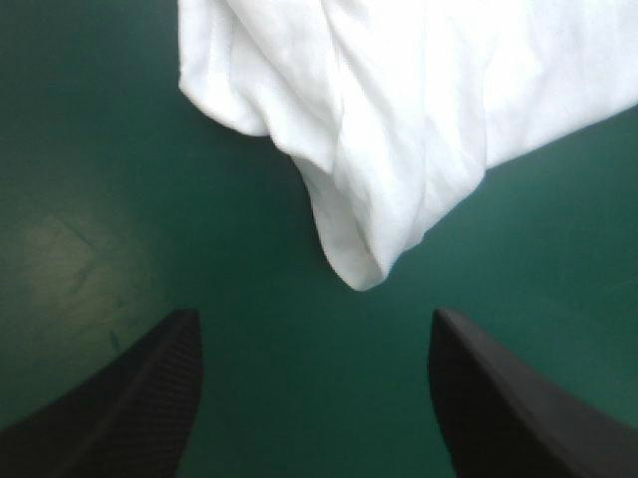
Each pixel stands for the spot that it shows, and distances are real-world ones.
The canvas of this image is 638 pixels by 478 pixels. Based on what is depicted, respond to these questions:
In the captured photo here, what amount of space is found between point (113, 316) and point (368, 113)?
12.6 centimetres

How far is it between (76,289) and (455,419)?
151mm

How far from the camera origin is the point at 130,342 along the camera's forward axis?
198 mm

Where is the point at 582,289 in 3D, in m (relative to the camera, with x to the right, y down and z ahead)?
(0.116, 0.033, 0.216)

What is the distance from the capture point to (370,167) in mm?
160

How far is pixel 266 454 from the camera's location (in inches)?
8.46

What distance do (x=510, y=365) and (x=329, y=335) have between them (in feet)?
0.408

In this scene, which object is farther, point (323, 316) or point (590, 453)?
point (323, 316)

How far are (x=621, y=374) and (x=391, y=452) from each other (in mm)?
110

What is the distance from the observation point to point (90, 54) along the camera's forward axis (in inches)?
6.98

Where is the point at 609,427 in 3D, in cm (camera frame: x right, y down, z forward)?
(4.2, 3.0, 7.0)

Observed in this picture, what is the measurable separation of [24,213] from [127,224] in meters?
0.036

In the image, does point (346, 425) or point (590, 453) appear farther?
point (346, 425)

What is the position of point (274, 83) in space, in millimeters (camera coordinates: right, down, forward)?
(-14, -47, 174)

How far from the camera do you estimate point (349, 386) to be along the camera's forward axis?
0.700ft

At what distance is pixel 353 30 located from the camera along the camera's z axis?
161 millimetres

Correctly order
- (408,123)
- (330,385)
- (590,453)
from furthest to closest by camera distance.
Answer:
(330,385) → (408,123) → (590,453)

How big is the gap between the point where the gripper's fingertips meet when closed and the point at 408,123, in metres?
0.081

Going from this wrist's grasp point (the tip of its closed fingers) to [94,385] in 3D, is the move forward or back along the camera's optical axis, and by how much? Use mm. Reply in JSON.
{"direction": "back", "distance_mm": 38}

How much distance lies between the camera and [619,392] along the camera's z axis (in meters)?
0.228

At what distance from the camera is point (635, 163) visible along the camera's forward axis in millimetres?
211

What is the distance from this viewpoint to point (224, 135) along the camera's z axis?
7.36 inches

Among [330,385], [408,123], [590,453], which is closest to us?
[590,453]

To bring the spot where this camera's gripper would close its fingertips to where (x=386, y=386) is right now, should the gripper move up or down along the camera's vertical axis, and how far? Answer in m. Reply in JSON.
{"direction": "down", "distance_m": 0.044}

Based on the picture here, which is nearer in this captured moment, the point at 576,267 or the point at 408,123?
the point at 408,123

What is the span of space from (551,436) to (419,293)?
141 mm

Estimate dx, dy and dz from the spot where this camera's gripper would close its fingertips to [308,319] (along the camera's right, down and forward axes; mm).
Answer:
(-4, 12, 85)
